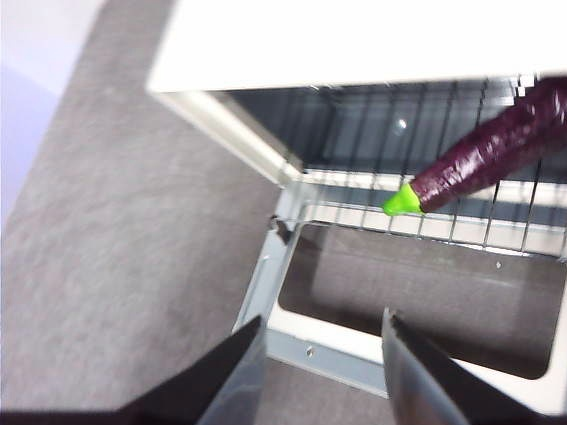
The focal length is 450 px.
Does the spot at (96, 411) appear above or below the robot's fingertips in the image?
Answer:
below
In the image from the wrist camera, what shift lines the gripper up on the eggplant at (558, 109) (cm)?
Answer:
12.8 cm to the right, then 4.9 cm up
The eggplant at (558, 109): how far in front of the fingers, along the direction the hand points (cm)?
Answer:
14.4 cm
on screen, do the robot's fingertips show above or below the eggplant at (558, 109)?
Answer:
below
